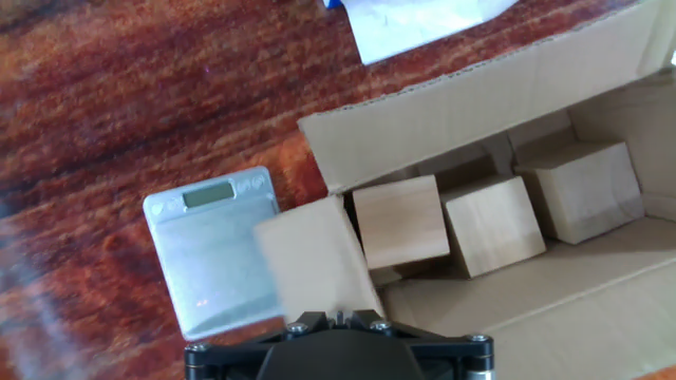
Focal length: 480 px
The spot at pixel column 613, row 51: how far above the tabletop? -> 169 millimetres
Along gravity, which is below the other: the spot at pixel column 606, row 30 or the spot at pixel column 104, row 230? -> the spot at pixel column 104, row 230
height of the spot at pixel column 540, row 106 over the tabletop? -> 153 millimetres
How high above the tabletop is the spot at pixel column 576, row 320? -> 152 millimetres
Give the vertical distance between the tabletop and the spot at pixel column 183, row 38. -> 0 millimetres
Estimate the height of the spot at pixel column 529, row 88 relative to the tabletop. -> 167 millimetres
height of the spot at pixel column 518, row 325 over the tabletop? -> 141 millimetres
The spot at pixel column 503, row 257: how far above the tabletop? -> 63 millimetres
